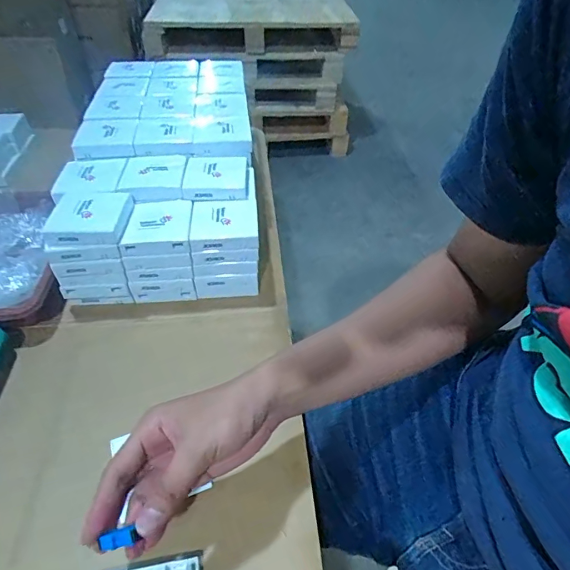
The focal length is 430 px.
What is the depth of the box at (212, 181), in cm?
60.8
